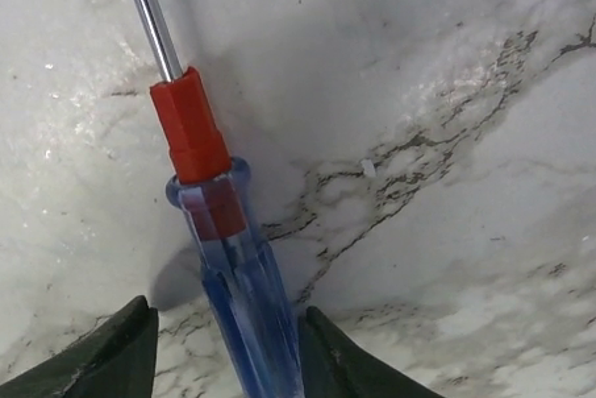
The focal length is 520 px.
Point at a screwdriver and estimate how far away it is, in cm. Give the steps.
Location: (208, 187)
Edge pixels: (166, 191), (249, 166)
Span in pixels = √((249 − 166)² + (191 − 166)²) = 87 px
Physical span ≈ 2.1 cm
Depth = focal length × physical span ÷ span in pixels = 520 × 2.1 ÷ 87 = 12.6 cm
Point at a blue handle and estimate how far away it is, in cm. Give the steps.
Location: (240, 274)
Edge pixels: (214, 309), (282, 287)
Span in pixels = √((282 − 214)² + (309 − 287)²) = 71 px
Physical span ≈ 1.9 cm
Depth = focal length × physical span ÷ span in pixels = 520 × 1.9 ÷ 71 = 13.9 cm
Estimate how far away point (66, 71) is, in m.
0.125
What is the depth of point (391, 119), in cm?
12.1
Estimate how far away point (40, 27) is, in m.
0.121
